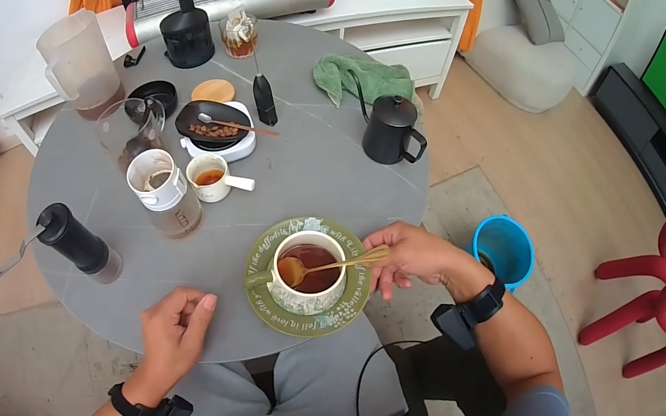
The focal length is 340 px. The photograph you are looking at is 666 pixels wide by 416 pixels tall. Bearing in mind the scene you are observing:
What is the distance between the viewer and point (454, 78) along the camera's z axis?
1.634m

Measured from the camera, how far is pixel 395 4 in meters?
0.999

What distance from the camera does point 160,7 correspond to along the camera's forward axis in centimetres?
69.9

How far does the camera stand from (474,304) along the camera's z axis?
1.247 ft

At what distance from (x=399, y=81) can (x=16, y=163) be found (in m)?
1.752

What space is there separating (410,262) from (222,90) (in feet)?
1.479

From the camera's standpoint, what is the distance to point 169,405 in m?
0.335

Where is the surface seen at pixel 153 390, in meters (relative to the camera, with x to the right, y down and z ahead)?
(-0.190, 0.219, 0.306)

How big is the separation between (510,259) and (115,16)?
148.3 centimetres

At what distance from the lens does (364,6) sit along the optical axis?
0.969 meters

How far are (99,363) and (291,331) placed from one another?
907 millimetres

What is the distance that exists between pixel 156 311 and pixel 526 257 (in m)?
1.013

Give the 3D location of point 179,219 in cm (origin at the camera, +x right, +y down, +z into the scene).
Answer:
(-20.5, 1.9, 42.0)

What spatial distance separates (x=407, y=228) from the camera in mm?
414

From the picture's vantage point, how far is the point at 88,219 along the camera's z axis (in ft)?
1.464

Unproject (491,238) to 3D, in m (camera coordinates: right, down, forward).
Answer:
(0.505, 0.106, 0.978)

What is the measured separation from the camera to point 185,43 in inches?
23.74
